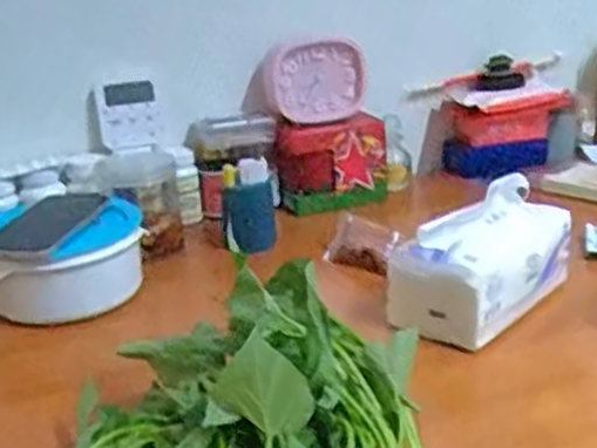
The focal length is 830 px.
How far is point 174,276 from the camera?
903 mm

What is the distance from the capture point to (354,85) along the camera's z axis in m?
1.040

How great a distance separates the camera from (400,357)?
535mm

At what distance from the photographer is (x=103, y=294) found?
31.23 inches

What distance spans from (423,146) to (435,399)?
0.613 m

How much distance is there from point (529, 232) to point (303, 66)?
0.419m

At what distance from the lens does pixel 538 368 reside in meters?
0.650

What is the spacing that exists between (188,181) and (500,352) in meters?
0.477

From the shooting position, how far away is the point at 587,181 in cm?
102.5

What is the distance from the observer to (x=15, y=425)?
0.622 m

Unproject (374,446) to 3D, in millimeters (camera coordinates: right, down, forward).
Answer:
(44, 128, 476)

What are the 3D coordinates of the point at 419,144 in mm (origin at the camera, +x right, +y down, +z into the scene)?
(171, -112, 1173)

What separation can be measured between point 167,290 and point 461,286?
0.347 metres

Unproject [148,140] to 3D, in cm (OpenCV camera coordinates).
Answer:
(-18.1, -10.1, 100.9)

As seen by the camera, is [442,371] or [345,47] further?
[345,47]

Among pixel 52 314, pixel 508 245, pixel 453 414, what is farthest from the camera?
pixel 52 314

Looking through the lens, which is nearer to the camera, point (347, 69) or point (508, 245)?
point (508, 245)

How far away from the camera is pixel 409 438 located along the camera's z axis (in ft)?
1.648

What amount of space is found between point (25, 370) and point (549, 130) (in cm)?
77.7

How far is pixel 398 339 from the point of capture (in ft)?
1.784

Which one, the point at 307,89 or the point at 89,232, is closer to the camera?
the point at 89,232

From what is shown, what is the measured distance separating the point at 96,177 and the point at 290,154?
9.27 inches

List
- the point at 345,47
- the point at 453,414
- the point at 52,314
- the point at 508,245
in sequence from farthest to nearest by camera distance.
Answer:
1. the point at 345,47
2. the point at 52,314
3. the point at 508,245
4. the point at 453,414
